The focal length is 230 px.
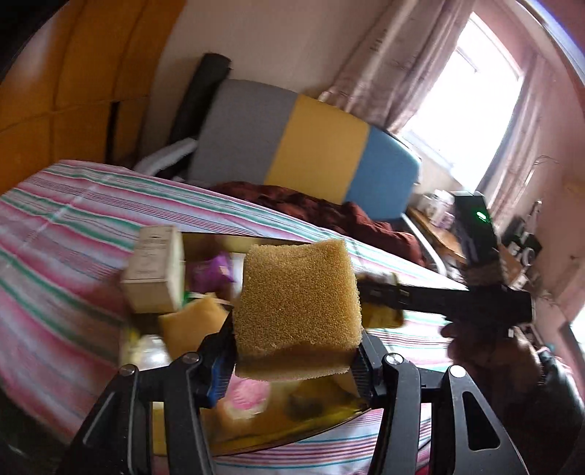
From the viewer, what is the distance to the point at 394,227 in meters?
1.15

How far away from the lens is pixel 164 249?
0.21 m

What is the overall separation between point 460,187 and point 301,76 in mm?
1427

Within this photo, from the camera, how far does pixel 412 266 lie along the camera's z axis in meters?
0.64

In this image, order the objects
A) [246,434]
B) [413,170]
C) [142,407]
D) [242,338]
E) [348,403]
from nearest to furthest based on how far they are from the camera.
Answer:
[142,407], [242,338], [246,434], [348,403], [413,170]

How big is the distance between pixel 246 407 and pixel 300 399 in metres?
0.10

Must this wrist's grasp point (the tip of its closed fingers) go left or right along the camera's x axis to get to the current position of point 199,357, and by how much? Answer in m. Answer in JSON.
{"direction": "left", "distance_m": 0.035}

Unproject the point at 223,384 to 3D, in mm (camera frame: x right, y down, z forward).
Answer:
(-26, 51, 75)

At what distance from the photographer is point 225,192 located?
0.71m

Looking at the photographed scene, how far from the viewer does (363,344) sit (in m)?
0.09

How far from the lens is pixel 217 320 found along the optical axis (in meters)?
0.20

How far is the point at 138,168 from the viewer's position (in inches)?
20.86

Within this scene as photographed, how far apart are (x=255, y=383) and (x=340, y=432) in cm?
13.9

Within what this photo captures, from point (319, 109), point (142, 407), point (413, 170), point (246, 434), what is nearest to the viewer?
point (142, 407)

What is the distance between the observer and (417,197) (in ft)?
4.61

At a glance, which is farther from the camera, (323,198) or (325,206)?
(323,198)

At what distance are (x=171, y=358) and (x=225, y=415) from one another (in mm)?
78

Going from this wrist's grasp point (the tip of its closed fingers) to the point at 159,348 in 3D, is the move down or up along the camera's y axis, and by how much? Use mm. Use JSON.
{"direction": "down", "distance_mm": 53}

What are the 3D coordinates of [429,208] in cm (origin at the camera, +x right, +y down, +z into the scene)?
(94.8, -32.7, 130.5)

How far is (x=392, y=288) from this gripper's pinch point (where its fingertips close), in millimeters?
90

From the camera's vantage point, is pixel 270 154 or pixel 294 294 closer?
pixel 294 294

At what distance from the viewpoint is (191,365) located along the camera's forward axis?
6.9 cm

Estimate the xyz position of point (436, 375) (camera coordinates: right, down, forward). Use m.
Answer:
(0.057, 0.047, 0.066)

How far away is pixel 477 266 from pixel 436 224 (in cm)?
142.9

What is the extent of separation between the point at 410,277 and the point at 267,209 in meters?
0.43

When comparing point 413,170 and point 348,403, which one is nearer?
point 348,403

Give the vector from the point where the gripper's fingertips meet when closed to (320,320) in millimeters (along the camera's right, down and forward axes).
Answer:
(12, -8, -40)
